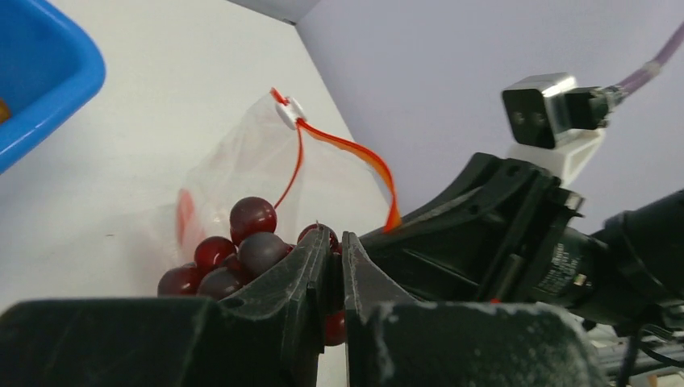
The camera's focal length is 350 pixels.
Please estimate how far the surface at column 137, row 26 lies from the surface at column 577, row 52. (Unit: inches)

29.6

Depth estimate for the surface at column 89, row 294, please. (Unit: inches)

11.8

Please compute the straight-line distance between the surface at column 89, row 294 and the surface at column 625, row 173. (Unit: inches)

32.9

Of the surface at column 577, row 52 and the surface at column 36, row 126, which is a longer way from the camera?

surface at column 577, row 52

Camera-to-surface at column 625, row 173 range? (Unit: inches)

25.7

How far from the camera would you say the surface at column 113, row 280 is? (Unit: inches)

12.6

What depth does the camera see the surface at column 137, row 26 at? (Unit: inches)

18.7

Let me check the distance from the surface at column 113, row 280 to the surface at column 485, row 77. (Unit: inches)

28.9

